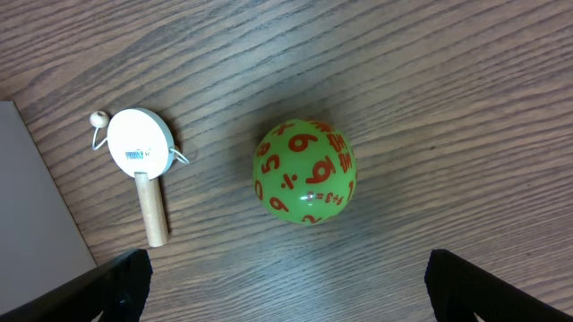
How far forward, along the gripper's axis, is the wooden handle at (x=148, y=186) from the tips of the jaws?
10.7 cm
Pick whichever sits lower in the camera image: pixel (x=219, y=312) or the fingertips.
pixel (x=219, y=312)
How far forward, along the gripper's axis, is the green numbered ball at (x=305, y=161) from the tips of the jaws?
6.7 cm
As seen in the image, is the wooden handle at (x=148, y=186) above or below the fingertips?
above
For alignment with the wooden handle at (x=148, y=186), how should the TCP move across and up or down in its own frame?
left 9.7 cm, then down 3.2 cm
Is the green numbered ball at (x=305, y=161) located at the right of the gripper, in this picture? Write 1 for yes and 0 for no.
1
